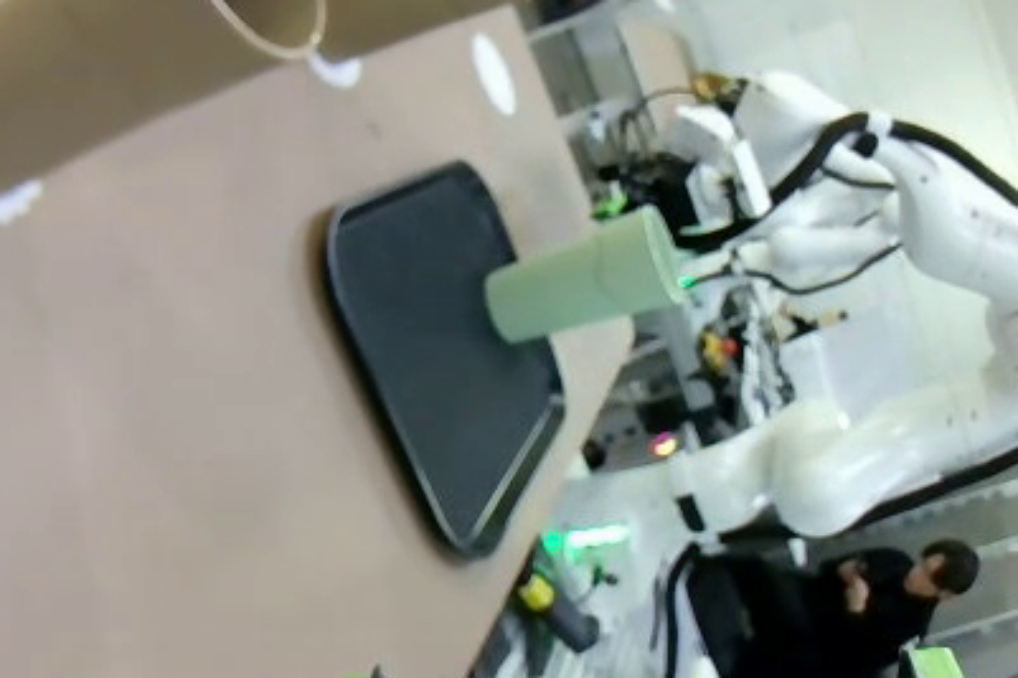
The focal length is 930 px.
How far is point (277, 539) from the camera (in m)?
0.457
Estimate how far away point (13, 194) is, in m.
0.343
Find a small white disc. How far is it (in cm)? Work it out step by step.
Pixel: (496, 72)
Endpoints: (475, 37), (513, 112)
Size in pixels = √((513 - 475)² + (112 - 37)²) = 84 px
Real size ≈ 9.9 cm
Depth = focal length · real size / size in pixels = 930 · 9.9 / 84 = 109.6 cm
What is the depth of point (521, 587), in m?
1.012
